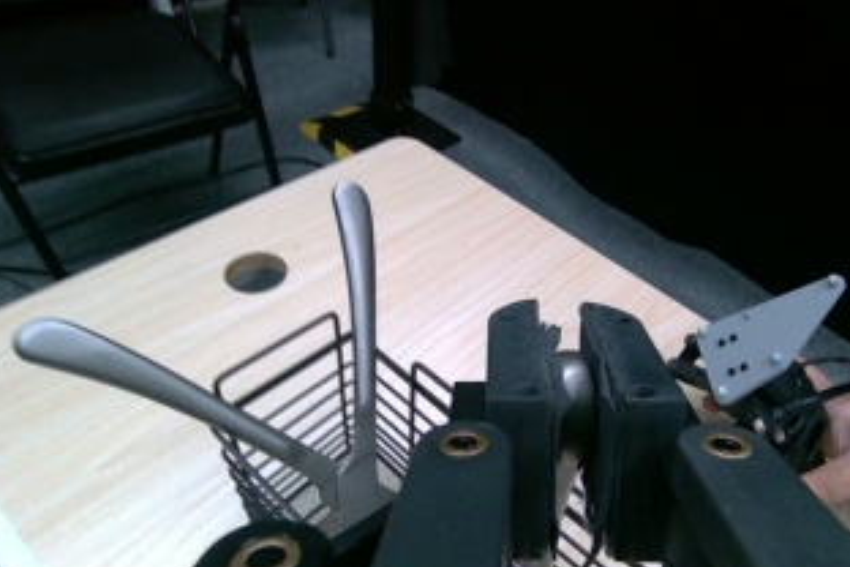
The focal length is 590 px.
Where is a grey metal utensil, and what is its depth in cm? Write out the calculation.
Location: (61, 344)
Opposite edges: (22, 327), (336, 479)
Span in pixels = √((336 − 22)² + (479 − 327)²) = 349 px
True span ≈ 13.4 cm
Distance from the camera = focal length × true span / span in pixels = 590 × 13.4 / 349 = 22.7 cm
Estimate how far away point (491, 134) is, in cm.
168.8
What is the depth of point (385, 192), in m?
0.579
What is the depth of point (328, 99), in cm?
184.7
